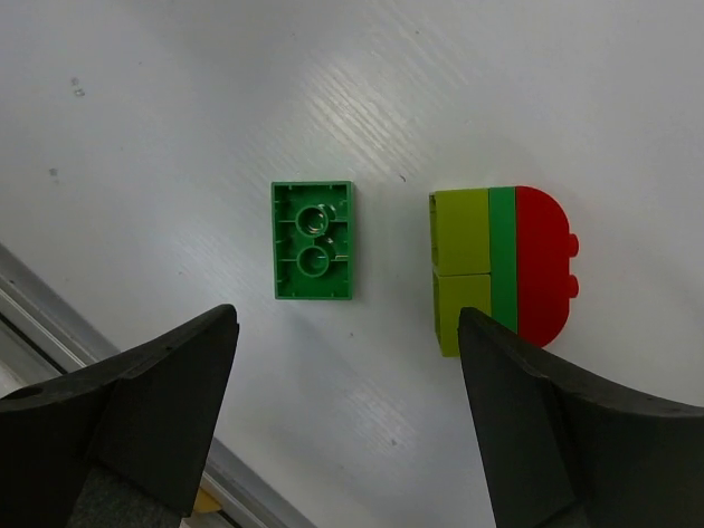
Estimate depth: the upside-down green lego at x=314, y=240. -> 6.9in
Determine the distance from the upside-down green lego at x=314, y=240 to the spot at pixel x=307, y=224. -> 0.3in
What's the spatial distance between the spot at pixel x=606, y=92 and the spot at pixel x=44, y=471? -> 8.3in
